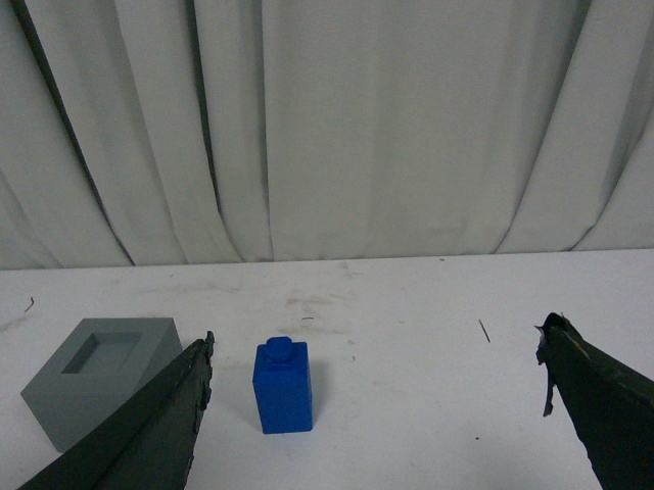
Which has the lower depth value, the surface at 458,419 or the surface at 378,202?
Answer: The surface at 458,419, by the look of it.
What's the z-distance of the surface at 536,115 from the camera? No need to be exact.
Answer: Depth: 49cm.
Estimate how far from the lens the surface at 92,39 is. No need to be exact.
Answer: Around 43cm.
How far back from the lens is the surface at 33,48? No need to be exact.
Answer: Depth: 44cm.
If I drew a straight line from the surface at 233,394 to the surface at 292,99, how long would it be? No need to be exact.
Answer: Close to 33cm.
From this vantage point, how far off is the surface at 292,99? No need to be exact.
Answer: I'd say 46cm.
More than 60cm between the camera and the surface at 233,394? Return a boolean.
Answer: false
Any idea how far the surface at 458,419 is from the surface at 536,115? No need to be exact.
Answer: Looks like 36cm.
